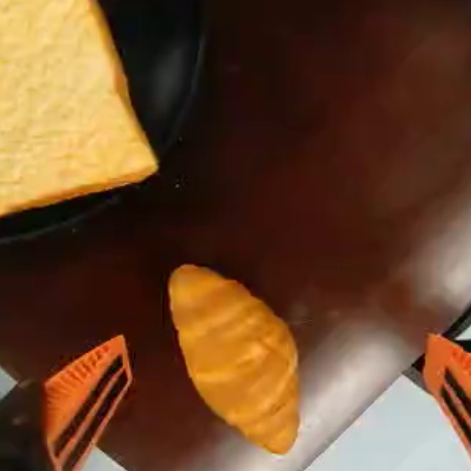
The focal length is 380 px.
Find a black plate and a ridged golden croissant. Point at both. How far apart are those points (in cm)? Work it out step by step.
Black plate: at (158, 32), depth ≈ 21.1 cm
Ridged golden croissant: at (238, 347), depth ≈ 21.7 cm
Offset in the image plane ≈ 18.3 cm
Depth offset = 21.7 − 21.1 = 0.6 cm
Total distance = √(offset in the image plane² + depth offset²) = √(18.3² + 0.6²) = 18.3 cm
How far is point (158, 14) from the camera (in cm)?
20.9
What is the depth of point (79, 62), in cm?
17.8
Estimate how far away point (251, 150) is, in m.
0.245
